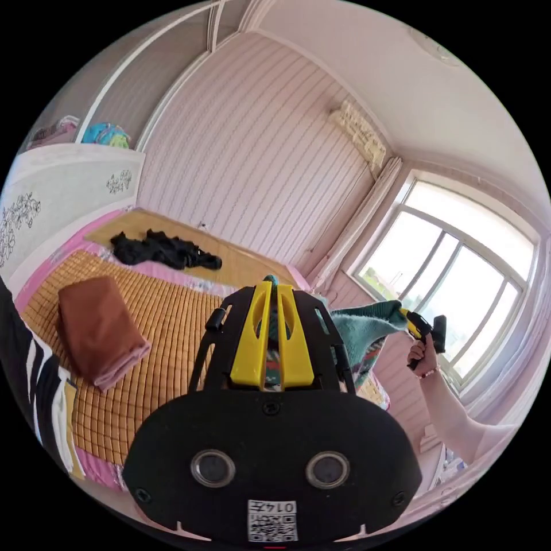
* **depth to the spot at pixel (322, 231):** 2.408 metres
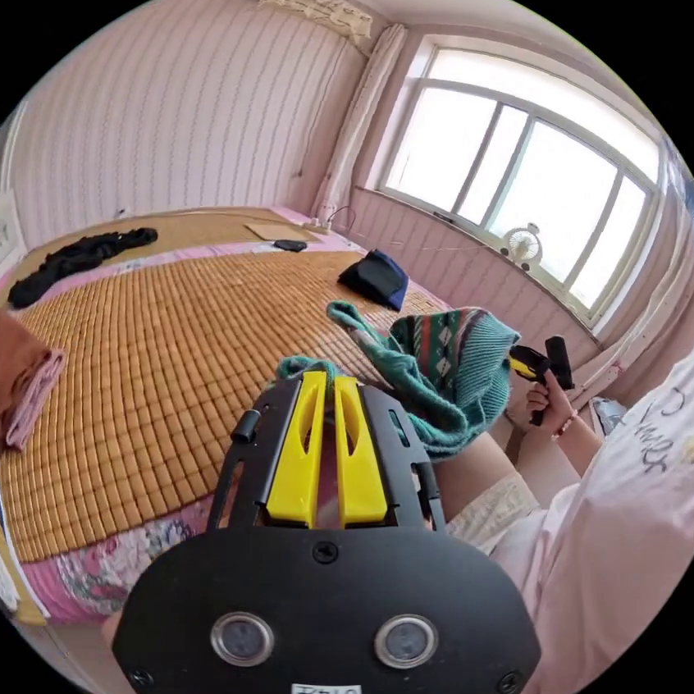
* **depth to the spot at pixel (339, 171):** 1.907 metres
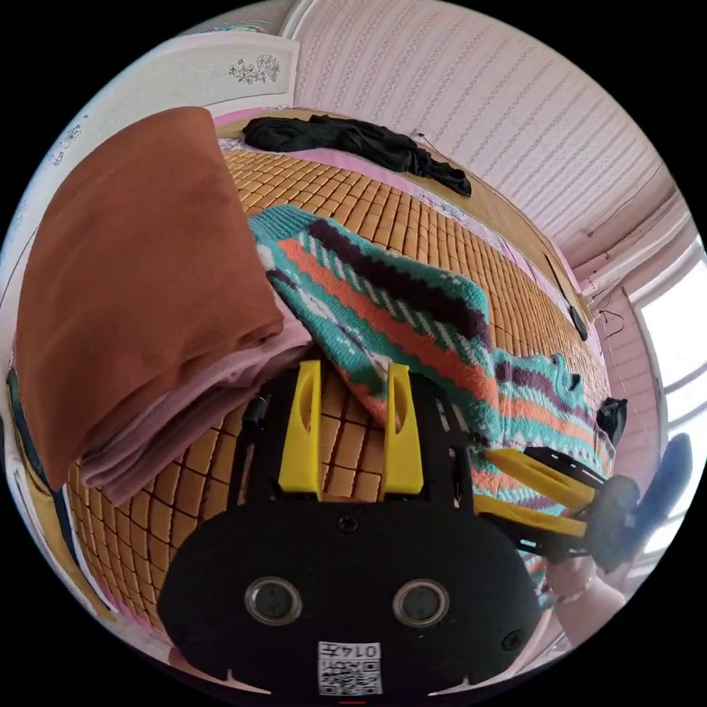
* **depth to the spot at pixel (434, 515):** 0.047 metres
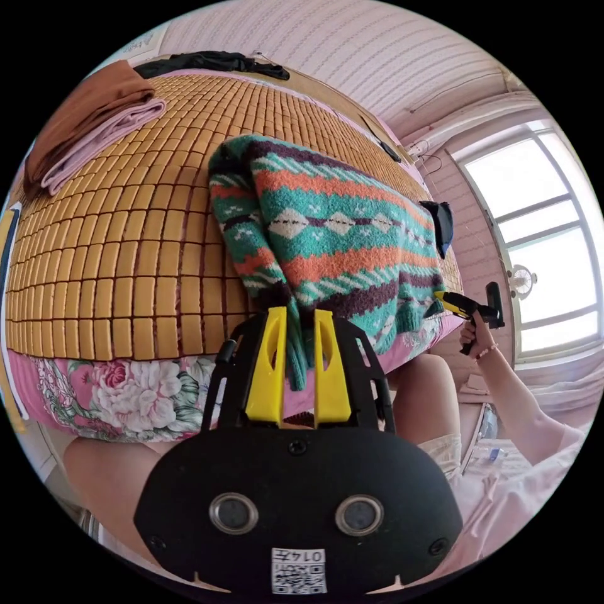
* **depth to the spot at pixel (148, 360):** 0.133 metres
